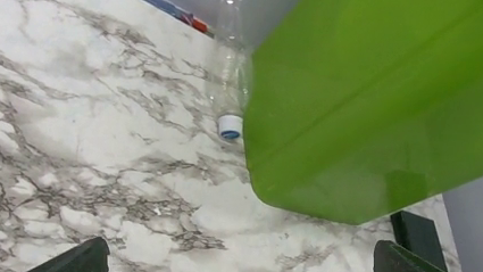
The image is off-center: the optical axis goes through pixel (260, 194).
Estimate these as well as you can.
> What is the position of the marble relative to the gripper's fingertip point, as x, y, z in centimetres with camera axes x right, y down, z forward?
(-19.8, -8.9, 29.1)
